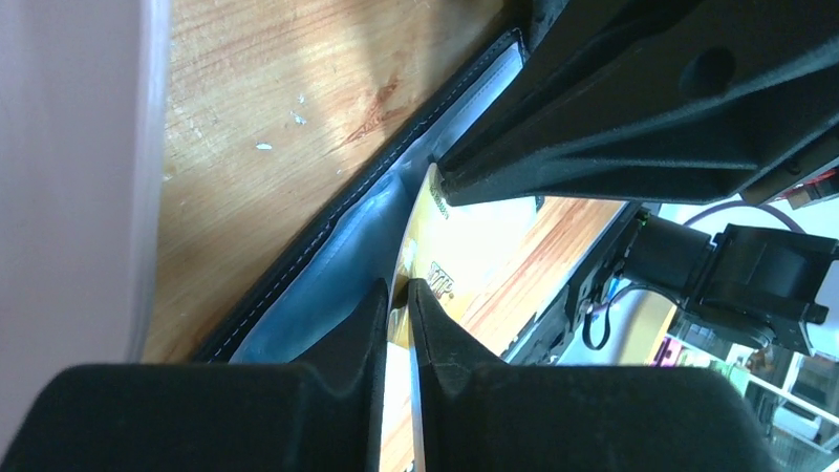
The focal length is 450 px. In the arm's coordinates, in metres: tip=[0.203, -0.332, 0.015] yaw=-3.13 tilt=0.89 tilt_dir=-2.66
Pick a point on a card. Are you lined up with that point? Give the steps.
Card: at (464, 247)
Spot straight below the gripper: (378, 268)
Offset right in the picture ≈ 0.037 m
Offset up in the picture ≈ -0.002 m
Picture right, in the arm's axes = (cos(yaw), sin(yaw)) = (cos(-3.13), sin(-3.13)) = (-1.000, -0.012)
Picture up, in the arm's axes = (-sin(yaw), cos(yaw)) = (0.012, -1.000)
Move = offset right × picture right + offset up × picture up = 0.037 × (-1.000, -0.012) + (-0.002) × (0.012, -1.000) = (-0.037, 0.002) m
Target = tip + move = (0.203, -0.332) + (-0.037, 0.002) = (0.166, -0.330) m
Distance to move = √((-0.037)² + 0.002²) = 0.037 m
Lined up (within 0.02 m)? 0.037 ≥ 0.02, so no
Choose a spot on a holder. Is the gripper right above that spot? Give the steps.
Holder: at (359, 252)
Spot straight below the gripper: (378, 268)
Offset right in the picture ≈ -0.013 m
Offset up in the picture ≈ 0.016 m
Picture right, in the arm's axes = (cos(yaw), sin(yaw)) = (cos(-3.13), sin(-3.13)) = (-1.000, -0.012)
Picture up, in the arm's axes = (-sin(yaw), cos(yaw)) = (0.012, -1.000)
Move = offset right × picture right + offset up × picture up = -0.013 × (-1.000, -0.012) + 0.016 × (0.012, -1.000) = (0.013, -0.016) m
Target = tip + move = (0.203, -0.332) + (0.013, -0.016) = (0.216, -0.348) m
Distance to move = √(0.013² + (-0.016)²) = 0.021 m
Lined up (within 0.02 m)? 0.021 ≥ 0.02, so no
